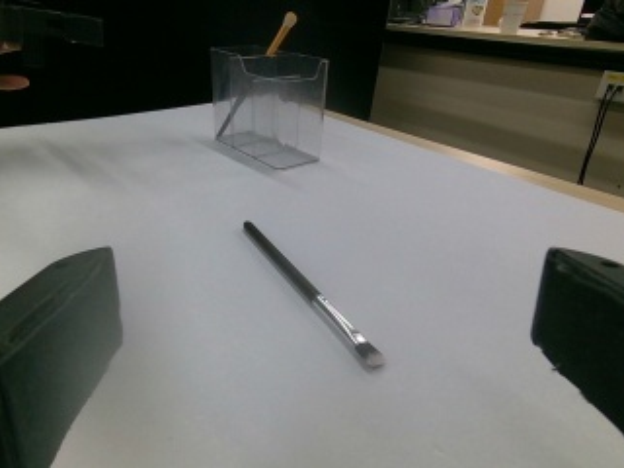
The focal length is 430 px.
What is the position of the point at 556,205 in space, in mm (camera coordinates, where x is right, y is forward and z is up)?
(212, 380, 25)

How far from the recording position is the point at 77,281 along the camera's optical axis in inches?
2.58

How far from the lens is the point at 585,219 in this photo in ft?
1.180

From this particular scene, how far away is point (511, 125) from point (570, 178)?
252 mm

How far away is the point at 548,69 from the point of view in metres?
1.347

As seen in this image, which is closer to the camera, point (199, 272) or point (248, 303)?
point (248, 303)

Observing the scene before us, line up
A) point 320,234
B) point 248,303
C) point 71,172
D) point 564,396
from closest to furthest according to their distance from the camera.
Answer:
point 564,396 < point 248,303 < point 320,234 < point 71,172

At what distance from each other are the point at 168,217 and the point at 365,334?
181 mm

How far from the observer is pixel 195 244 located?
288 millimetres

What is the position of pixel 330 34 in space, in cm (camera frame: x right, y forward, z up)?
(4.9, 117.2, 55.3)

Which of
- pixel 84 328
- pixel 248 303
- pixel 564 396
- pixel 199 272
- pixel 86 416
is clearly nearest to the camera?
pixel 84 328

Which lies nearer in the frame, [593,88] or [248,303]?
[248,303]

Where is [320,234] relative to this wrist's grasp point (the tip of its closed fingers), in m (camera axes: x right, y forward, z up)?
(0.004, 0.197, 0.006)

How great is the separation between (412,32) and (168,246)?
1.490m

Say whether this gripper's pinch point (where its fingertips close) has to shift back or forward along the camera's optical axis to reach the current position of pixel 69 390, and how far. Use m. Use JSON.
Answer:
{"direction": "back", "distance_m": 0.050}

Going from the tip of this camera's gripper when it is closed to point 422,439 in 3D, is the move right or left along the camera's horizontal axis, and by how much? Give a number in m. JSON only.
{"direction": "right", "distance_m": 0.041}

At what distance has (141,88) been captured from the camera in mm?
834

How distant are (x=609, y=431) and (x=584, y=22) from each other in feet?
6.120

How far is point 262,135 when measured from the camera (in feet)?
1.356

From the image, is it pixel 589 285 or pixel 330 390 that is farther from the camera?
pixel 330 390

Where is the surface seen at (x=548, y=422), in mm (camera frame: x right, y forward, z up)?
(98, 181, -78)

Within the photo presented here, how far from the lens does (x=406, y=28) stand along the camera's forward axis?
1.459 metres

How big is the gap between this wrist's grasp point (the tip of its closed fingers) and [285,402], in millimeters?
95

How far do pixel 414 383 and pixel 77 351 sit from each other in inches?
6.39

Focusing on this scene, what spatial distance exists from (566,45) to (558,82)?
116 mm

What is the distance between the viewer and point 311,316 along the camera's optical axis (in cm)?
23.1

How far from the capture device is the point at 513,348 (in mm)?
220
